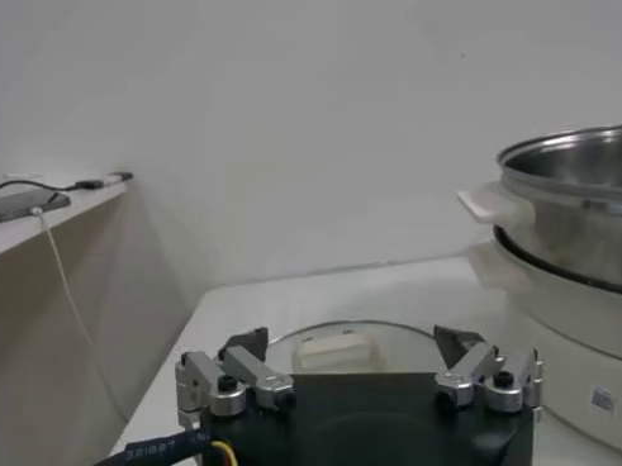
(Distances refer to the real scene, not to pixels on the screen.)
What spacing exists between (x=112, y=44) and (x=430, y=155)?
1.712 feet

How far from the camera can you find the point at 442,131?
66.0 centimetres

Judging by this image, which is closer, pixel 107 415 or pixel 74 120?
pixel 74 120

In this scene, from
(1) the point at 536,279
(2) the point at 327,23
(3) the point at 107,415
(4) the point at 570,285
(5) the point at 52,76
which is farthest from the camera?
(3) the point at 107,415

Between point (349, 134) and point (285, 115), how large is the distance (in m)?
0.105

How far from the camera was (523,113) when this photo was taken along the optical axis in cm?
64.3

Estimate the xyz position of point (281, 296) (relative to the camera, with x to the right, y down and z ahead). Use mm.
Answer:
(-47, 104, 683)

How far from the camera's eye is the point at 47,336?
2.714 feet

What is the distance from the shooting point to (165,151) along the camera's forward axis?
27.43 inches

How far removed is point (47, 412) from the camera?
0.885m

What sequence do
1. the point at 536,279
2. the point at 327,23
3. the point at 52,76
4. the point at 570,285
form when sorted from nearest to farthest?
the point at 570,285 → the point at 536,279 → the point at 327,23 → the point at 52,76

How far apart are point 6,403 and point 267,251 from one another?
0.662m

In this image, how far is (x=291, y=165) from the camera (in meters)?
0.692

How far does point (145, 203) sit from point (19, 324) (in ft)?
1.225

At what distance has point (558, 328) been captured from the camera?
0.324m

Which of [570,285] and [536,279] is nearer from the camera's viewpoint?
[570,285]

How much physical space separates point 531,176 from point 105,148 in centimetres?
64.6

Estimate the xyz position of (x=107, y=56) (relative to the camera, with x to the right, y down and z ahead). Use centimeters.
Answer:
(-31.3, -27.1, 65.4)

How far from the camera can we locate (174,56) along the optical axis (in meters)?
0.648

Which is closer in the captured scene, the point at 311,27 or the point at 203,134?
the point at 311,27

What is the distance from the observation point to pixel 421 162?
26.68 inches

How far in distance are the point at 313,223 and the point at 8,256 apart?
56.2 centimetres

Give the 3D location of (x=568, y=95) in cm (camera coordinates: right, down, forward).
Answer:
(39.9, -21.3, 63.0)
